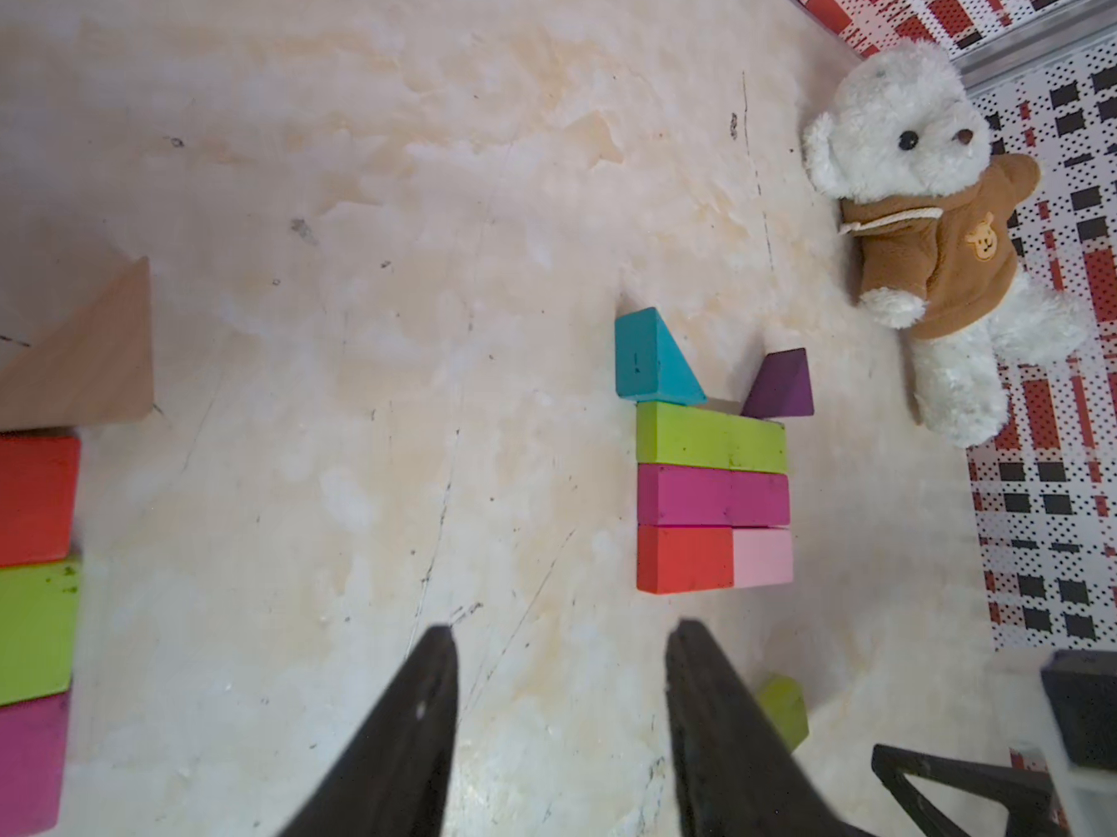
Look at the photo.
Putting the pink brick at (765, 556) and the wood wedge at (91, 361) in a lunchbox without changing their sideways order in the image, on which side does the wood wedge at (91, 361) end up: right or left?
Left.
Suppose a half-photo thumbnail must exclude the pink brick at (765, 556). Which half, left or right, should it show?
Left.
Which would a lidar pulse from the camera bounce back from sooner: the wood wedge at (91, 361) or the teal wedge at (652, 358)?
The wood wedge.
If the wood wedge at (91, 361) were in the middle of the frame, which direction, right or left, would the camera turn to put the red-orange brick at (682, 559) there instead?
Right.
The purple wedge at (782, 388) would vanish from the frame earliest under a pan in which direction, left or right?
Left.
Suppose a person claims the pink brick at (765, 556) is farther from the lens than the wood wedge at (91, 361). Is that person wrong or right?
Right.
